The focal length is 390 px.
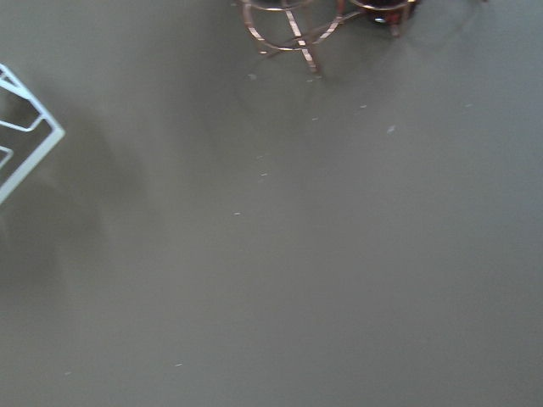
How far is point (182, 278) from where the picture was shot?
0.404m

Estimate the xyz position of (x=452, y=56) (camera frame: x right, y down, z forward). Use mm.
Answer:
(176, -145, 383)

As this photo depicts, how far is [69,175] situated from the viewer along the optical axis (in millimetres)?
442

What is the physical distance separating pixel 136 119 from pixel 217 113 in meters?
0.094

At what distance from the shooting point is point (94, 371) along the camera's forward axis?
16.12 inches

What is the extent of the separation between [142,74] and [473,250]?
387 millimetres

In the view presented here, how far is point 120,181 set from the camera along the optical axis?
0.430 metres

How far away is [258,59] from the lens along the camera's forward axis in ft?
1.372

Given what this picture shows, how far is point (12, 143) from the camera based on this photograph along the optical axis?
45.9 centimetres

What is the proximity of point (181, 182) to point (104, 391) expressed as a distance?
0.229 meters

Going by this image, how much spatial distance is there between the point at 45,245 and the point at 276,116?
29.1 cm

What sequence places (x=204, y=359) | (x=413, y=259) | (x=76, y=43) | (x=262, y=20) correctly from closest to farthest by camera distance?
(x=413, y=259)
(x=204, y=359)
(x=262, y=20)
(x=76, y=43)

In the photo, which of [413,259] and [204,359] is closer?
[413,259]

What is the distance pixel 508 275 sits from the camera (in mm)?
350

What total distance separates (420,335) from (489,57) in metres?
0.271

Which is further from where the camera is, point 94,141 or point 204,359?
point 94,141

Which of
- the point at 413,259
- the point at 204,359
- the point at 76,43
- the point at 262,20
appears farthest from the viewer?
the point at 76,43

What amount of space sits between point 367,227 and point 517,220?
0.131 m

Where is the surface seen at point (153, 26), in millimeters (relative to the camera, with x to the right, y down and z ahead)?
(-134, -203, 446)

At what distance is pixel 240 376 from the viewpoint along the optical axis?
15.04 inches

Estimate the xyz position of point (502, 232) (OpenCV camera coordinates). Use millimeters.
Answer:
(208, 24, 355)

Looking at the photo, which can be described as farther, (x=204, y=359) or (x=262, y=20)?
(x=262, y=20)

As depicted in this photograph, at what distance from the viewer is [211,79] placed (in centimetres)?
42.5
